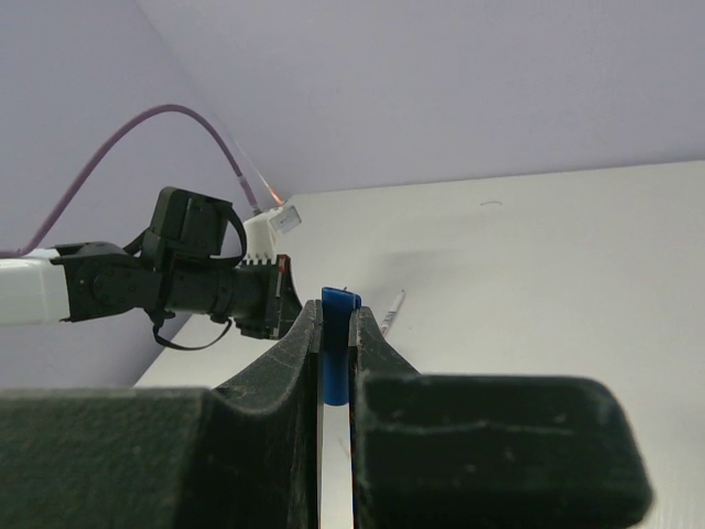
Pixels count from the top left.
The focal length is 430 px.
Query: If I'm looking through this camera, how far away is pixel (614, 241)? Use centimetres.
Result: 52.4
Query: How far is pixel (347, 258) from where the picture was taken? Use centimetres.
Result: 73.9
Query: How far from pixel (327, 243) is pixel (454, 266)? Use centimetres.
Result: 27.4
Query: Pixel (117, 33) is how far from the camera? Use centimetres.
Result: 75.2
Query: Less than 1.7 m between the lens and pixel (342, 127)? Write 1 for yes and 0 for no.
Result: 1
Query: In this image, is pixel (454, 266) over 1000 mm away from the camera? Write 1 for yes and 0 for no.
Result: 0
